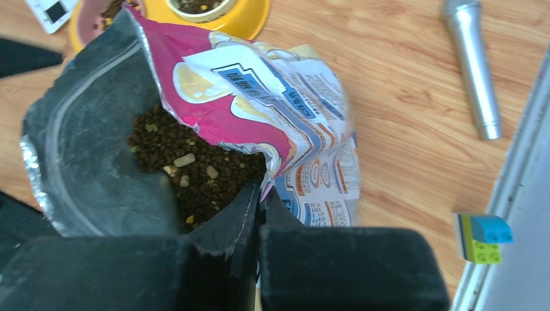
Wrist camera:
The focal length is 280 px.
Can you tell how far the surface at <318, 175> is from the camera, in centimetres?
17.1 cm
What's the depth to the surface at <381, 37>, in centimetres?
46.5 cm
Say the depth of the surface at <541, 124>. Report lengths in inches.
17.5 in
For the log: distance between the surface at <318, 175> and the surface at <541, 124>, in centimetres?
49.4 cm
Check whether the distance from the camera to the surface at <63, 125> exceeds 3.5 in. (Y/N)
Y
